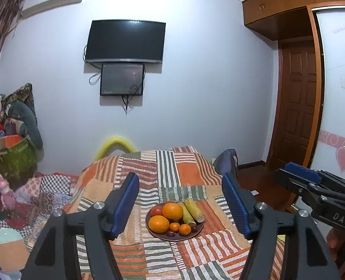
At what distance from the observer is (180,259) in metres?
0.32

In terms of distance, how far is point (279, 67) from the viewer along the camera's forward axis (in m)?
1.67

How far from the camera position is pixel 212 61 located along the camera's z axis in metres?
1.49

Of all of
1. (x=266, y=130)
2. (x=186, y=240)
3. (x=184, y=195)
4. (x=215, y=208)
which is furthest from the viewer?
(x=266, y=130)

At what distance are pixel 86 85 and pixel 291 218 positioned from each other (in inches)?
61.08

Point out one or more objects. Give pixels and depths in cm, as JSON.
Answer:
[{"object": "tomato", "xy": [156, 210], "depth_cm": 47.2}, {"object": "dark round plate", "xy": [198, 231], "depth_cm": 40.5}, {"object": "patchwork striped bedspread", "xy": [181, 169], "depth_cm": 78.4}, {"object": "wooden door", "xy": [298, 104], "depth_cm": 147.1}]

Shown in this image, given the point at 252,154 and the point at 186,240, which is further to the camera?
the point at 252,154

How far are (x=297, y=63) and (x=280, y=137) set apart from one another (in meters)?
1.10

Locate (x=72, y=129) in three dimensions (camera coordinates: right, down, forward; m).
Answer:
(-0.984, -0.096, 1.279)

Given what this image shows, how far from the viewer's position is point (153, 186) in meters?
0.66

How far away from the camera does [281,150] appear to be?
180.9 cm

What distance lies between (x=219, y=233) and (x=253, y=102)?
1891 millimetres

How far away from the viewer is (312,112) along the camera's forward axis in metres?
1.27

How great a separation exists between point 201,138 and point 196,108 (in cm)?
34.0

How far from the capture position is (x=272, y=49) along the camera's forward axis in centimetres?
167.7

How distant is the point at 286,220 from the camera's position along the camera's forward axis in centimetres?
6.7

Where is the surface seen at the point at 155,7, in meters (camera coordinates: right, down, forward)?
(-0.199, -1.363, 1.135)

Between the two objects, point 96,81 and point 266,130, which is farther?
point 266,130
